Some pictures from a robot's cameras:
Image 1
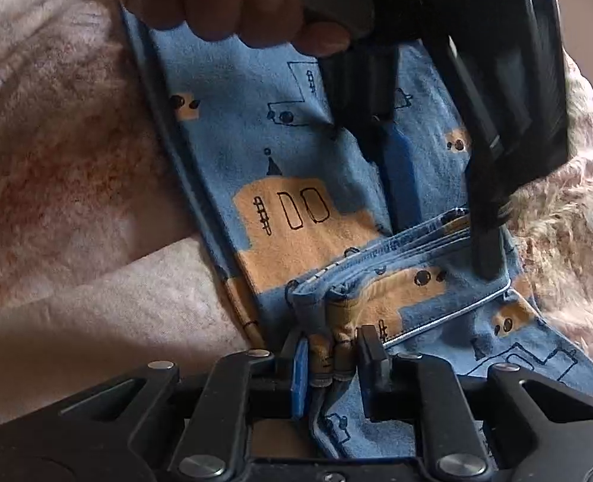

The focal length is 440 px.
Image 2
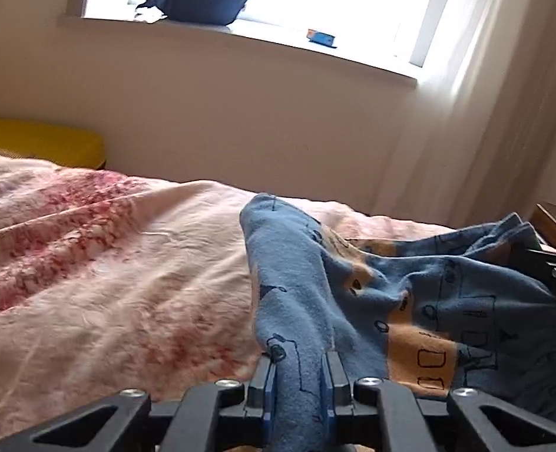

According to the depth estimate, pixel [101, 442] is 2.7 inches from the camera.
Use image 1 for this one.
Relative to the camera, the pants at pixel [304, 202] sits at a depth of 7.7 inches.
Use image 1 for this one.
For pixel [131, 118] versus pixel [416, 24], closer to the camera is pixel [416, 24].
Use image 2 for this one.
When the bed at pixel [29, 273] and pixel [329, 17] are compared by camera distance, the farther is pixel [329, 17].
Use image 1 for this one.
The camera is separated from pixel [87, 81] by 6.2 inches.
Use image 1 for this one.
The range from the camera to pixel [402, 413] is 3.5 inches.
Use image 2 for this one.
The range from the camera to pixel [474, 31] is 51.8 inches.
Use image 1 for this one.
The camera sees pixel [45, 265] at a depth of 5.6 inches.
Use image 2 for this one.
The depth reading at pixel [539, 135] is 56.8 inches.
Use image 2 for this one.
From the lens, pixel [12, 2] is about 46.6 inches away.
